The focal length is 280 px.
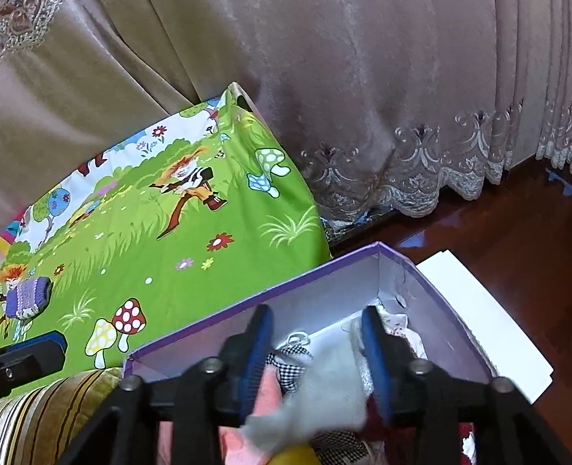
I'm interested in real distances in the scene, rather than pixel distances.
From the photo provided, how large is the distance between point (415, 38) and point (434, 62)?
0.280 ft

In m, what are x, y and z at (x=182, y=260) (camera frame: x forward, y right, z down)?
(0.336, -0.129, 0.034)

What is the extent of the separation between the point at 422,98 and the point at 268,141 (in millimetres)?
518

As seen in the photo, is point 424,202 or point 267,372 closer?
point 267,372

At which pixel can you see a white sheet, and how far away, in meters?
[488,319], 0.252 meters

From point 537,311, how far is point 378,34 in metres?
0.98

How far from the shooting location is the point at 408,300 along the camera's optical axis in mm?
265

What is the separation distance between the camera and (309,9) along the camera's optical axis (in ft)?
1.55

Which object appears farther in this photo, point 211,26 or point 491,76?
point 491,76

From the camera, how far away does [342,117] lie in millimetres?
679

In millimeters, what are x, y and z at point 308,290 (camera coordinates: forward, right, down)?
(273, 21, 56)

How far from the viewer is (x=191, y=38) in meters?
0.52

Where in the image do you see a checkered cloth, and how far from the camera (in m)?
(288,365), 0.248 m

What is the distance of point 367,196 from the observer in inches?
34.90

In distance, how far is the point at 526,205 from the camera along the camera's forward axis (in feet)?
3.05

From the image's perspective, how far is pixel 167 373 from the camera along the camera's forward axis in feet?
0.91

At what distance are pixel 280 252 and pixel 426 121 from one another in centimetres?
65.0

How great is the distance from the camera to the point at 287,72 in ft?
1.92

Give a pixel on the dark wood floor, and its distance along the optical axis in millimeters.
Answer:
(543, 283), 690 millimeters

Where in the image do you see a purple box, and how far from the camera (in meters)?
(267, 295), 0.261 meters

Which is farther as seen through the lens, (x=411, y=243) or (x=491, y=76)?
(x=411, y=243)

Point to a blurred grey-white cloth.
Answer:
(320, 400)
